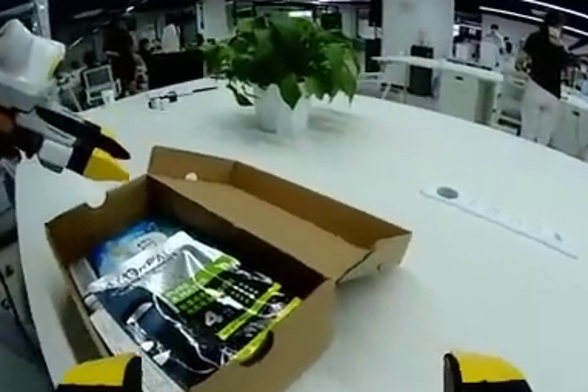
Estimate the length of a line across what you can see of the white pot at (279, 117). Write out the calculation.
Actual size ≈ 13.9 cm
Edges: (254, 102), (307, 120)
Size in pixels = √((307 − 254)² + (120 − 102)²) = 56 px
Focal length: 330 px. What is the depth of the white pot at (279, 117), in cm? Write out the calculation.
Depth = focal length × actual size / size in pixels = 330 × 13.9 / 56 = 81.9 cm
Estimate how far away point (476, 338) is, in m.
0.266
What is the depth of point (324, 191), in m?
0.524
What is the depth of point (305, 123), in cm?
81.0
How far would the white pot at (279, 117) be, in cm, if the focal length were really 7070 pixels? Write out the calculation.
Depth = focal length × actual size / size in pixels = 7070 × 13.9 / 56 = 1754.9 cm
